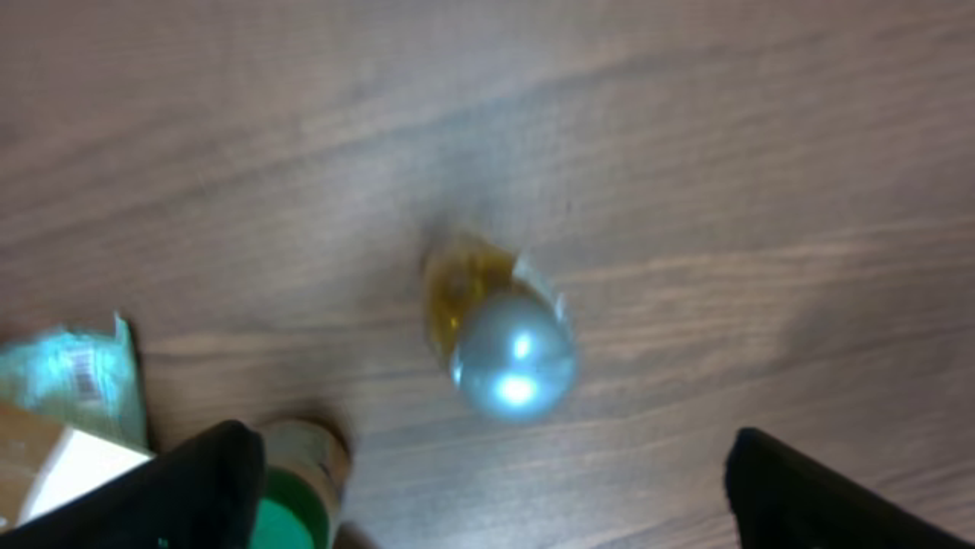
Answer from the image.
Prompt: lateral delta fingertips to the green-lidded jar at 306,455
Response: left 9.0 cm

Prompt: What's the fingertip-to-target distance if the target is the bottle at 503,343?
Response: 3.1 cm

Prompt: How far ahead of your fingertips is the green-lidded jar at 306,455, counting only the way the gripper faces?
Response: 11.0 cm

